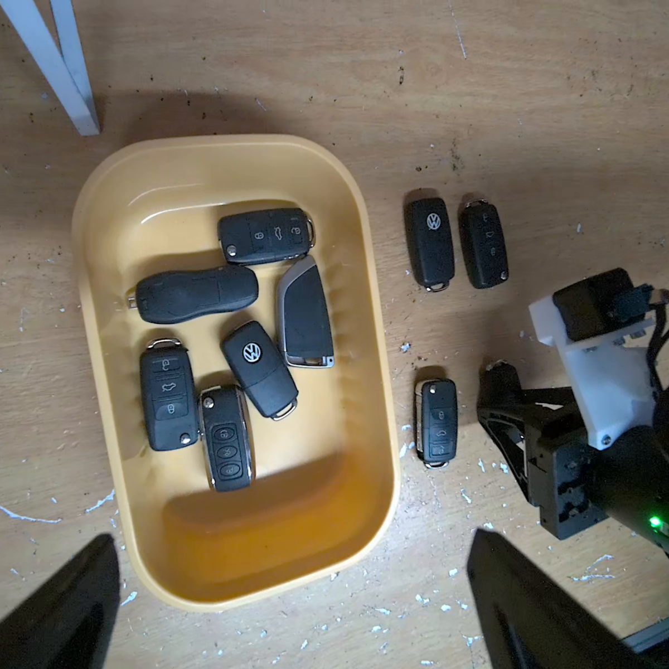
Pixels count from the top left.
Q1. For this frame, decide whether the end effector is aligned with the chrome-edged black car key at <229, 458> to within 1.7in. Yes or no?
A1. No

Q2. In gripper-forward terms, how far away is the chrome-edged black car key at <229, 458> from the tips in inches? Number only.
A2. 5.2

